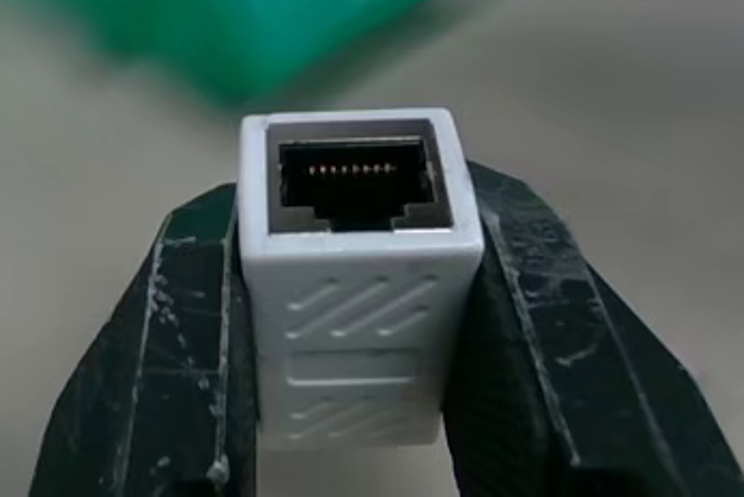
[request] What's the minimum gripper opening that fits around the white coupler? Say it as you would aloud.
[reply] two centimetres
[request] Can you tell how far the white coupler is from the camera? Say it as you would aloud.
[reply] seven centimetres
